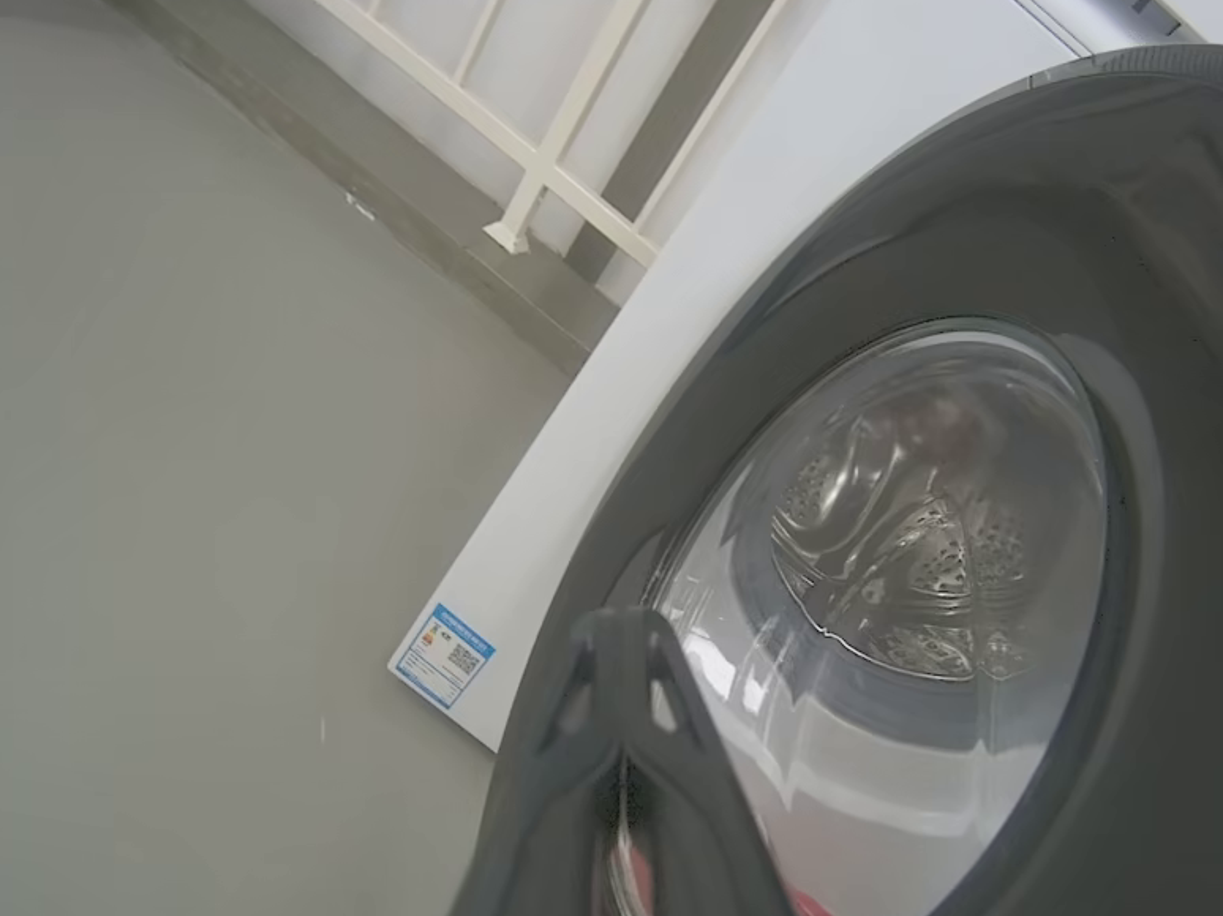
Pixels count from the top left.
Query: narrower than 5 cm, the blue label?
Result: no
Query: How far is the white railing from where the picture was taken?
Result: about 135.9 cm
